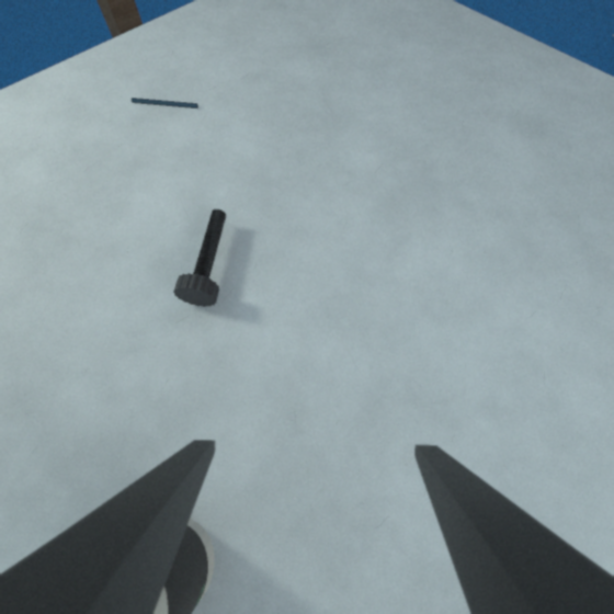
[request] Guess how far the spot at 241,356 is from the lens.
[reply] 233 mm.
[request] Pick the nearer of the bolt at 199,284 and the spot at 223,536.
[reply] The spot at 223,536.
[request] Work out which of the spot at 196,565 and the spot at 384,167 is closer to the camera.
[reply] The spot at 196,565.
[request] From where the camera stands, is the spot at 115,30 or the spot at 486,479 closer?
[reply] The spot at 486,479.
